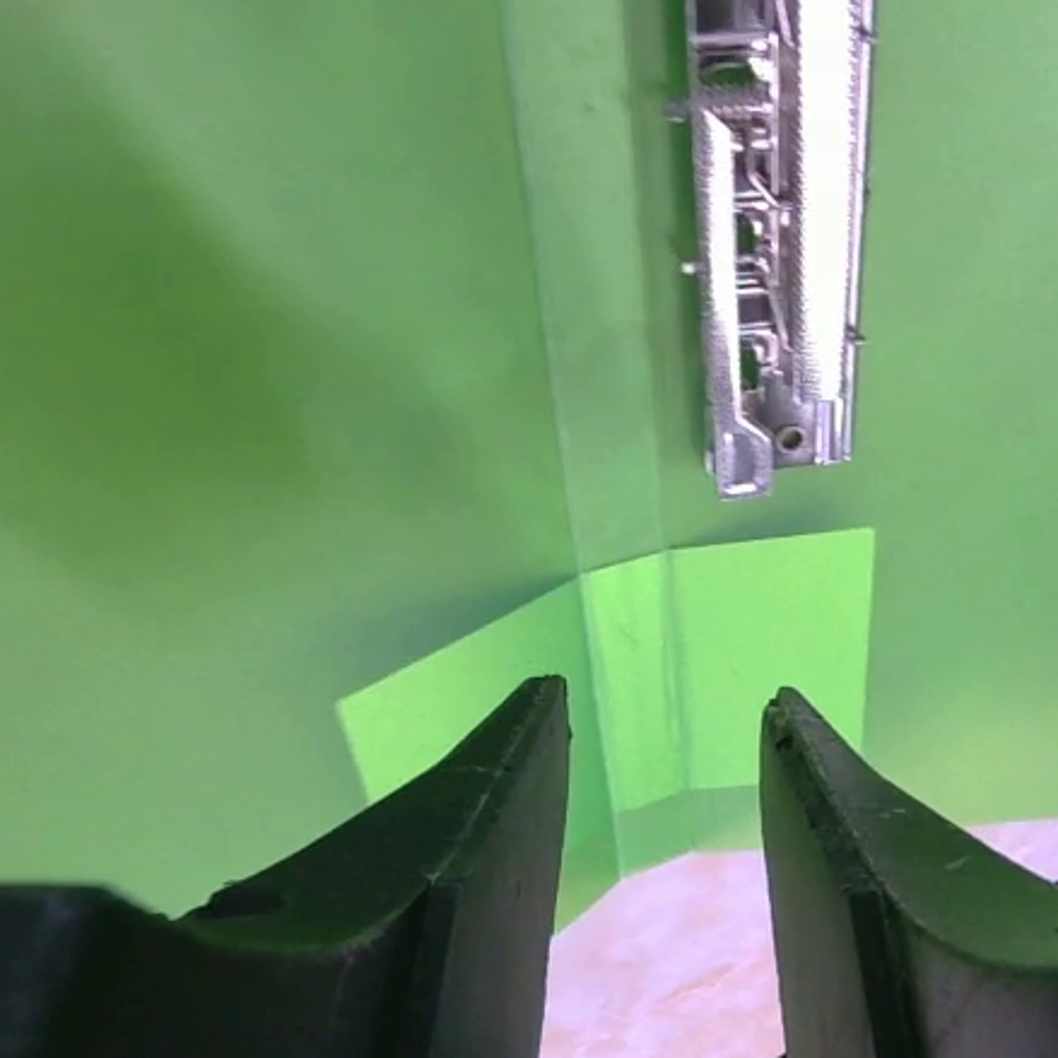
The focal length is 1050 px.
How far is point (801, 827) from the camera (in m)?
0.098
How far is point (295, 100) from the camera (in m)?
0.142
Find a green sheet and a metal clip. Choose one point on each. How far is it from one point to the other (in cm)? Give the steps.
Green sheet: pixel (160, 336), depth ≈ 15.2 cm
Metal clip: pixel (777, 49), depth ≈ 15.9 cm
Difference across the image ≈ 10.2 cm
Depth difference = 15.9 - 15.2 = 0.7 cm
Total distance = √(difference across the image² + depth difference²) = √(10.2² + 0.7²) = 10.2 cm
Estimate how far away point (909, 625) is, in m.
0.248
